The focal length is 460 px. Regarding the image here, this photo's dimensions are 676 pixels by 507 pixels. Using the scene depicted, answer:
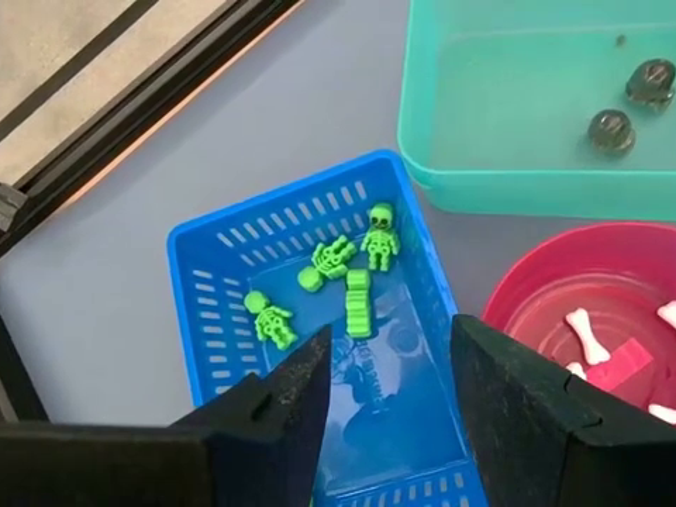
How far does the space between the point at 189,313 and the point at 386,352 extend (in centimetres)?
9.7

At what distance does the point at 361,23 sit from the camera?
0.29 m

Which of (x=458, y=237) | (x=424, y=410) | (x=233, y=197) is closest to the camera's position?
(x=424, y=410)

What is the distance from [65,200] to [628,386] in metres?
0.34

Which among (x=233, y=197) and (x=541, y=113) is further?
(x=233, y=197)

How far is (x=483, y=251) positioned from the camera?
0.768 feet

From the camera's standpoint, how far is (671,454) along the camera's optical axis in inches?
1.72

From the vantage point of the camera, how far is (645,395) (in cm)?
20.0

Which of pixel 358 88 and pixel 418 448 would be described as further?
pixel 358 88

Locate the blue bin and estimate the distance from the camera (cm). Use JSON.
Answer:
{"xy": [304, 282], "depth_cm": 23.6}

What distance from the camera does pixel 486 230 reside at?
0.24m

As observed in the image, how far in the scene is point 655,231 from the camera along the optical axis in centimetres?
17.9

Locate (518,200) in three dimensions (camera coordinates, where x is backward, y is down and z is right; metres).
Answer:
(-0.210, -0.024, 0.083)

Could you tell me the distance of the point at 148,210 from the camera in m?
0.28

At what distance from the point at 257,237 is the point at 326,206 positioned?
0.04 metres

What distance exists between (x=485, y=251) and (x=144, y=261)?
0.20 metres

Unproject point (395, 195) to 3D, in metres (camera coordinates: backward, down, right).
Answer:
(-0.211, -0.027, 0.026)

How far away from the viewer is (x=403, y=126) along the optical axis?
19.5cm
